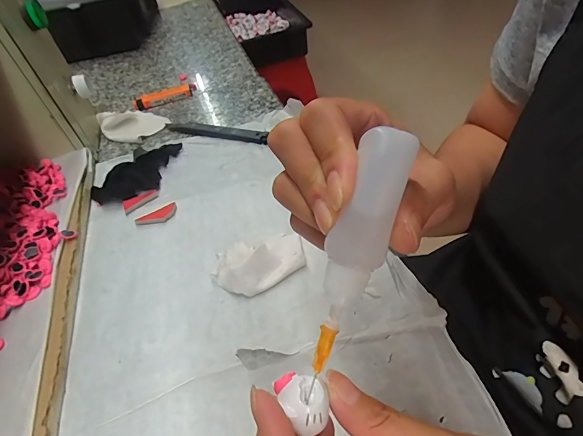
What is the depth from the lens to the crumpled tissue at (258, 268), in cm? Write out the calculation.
Edges: (211, 275), (305, 259)
Actual span across the line of sight ≈ 7.3 cm
Apparent span = √((305 − 211)² + (275 − 259)²) = 95 px
Focal length ≈ 380 px
Depth = focal length × actual span / apparent span = 380 × 7.3 / 95 = 29.2 cm
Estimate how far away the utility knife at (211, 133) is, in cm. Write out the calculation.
Edges: (166, 125), (267, 138)
Actual span across the line of sight ≈ 11.8 cm
Apparent span = √((267 − 166)² + (138 − 125)²) = 102 px
Depth = focal length × actual span / apparent span = 380 × 11.8 / 102 = 44.0 cm
